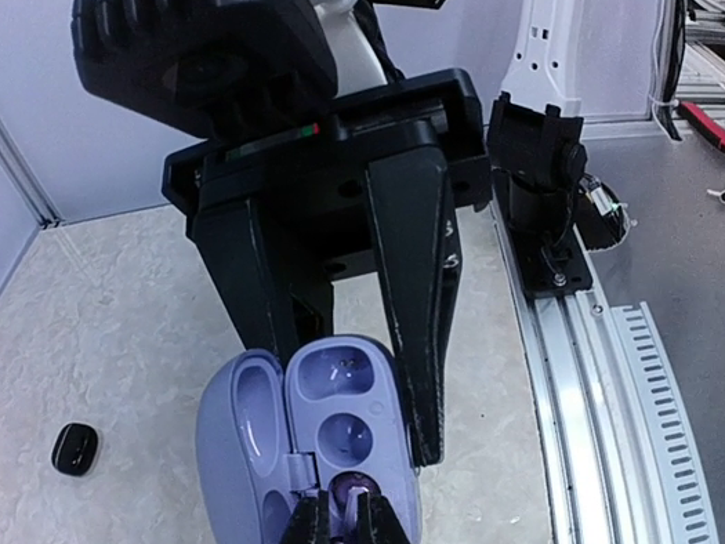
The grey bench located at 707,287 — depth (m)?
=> 0.403m
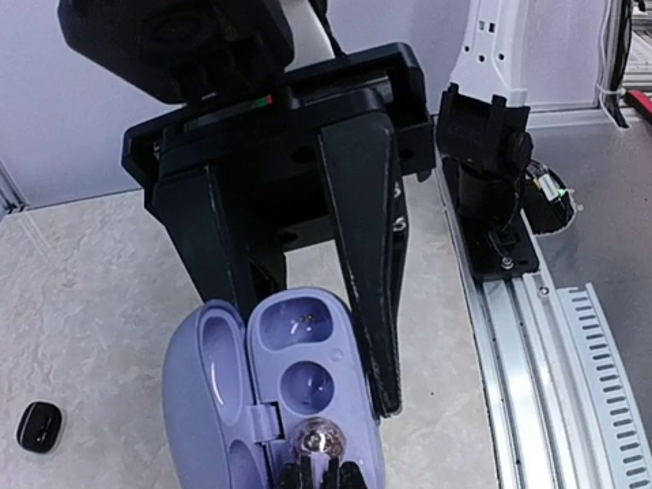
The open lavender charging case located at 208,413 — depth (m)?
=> 0.099m
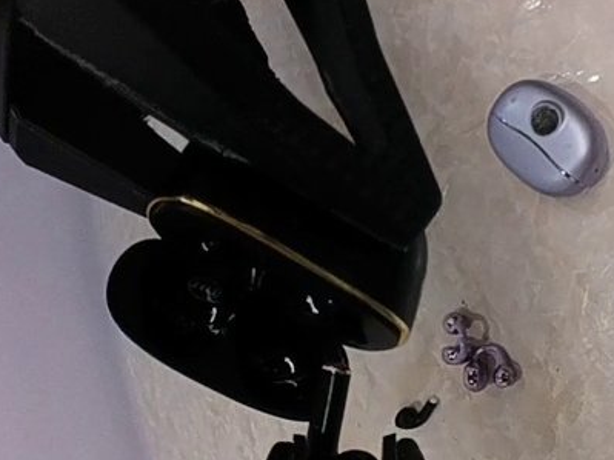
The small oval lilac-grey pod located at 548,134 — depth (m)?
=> 0.229m
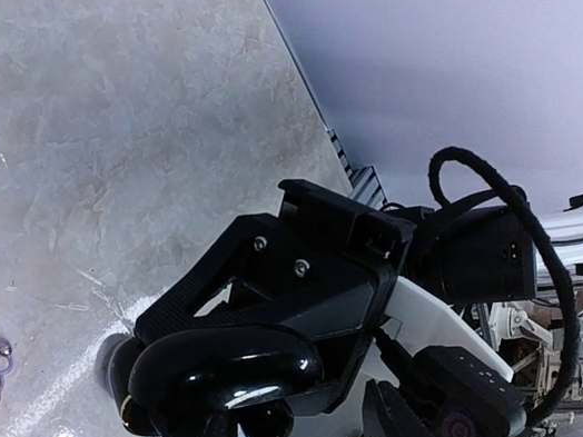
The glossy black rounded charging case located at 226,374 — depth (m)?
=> 0.085m
